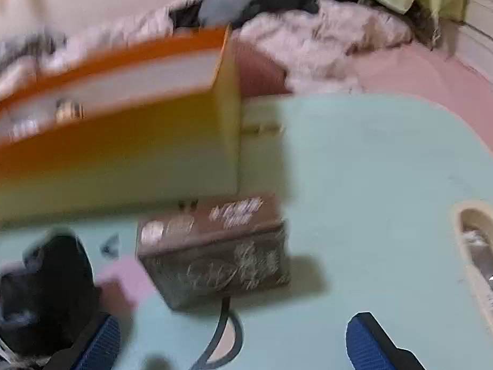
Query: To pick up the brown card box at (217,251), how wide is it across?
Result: My estimate is 2.1 inches.
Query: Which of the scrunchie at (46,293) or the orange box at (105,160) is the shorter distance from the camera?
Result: The scrunchie, it seems.
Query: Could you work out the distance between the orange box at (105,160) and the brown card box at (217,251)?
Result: ~3.4 inches
